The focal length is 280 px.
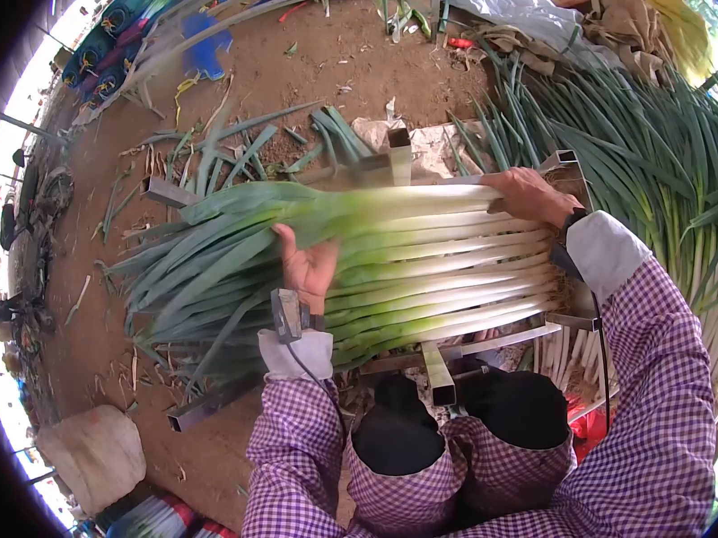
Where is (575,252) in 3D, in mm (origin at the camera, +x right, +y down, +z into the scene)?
(256, -17, 253)

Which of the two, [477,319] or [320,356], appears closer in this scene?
[320,356]

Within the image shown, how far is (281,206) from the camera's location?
0.389m

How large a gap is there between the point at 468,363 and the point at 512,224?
351mm

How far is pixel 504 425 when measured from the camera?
0.808ft

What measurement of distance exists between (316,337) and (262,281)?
176 mm

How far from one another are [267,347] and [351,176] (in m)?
0.557

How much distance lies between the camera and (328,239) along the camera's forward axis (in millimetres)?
451

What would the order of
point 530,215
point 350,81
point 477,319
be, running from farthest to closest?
point 350,81
point 477,319
point 530,215

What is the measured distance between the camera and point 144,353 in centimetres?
84.9

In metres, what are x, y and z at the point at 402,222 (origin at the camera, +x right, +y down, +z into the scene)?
(0.073, -0.079, 0.463)

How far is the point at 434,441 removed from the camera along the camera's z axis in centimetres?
23.5

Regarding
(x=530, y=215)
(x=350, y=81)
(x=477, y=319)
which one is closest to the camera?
(x=530, y=215)

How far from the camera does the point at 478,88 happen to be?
2.333 ft

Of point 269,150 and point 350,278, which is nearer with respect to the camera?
point 350,278

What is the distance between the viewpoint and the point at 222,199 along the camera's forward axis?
0.376 metres

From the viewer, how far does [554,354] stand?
592 mm

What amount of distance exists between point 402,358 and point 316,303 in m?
0.209

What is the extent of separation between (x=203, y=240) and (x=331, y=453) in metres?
0.384

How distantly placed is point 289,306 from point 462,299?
0.969ft

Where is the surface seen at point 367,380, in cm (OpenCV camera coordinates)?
(1.9, 29.3, 68.5)

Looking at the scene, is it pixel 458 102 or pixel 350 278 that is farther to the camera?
pixel 458 102

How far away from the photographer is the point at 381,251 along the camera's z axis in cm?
47.8
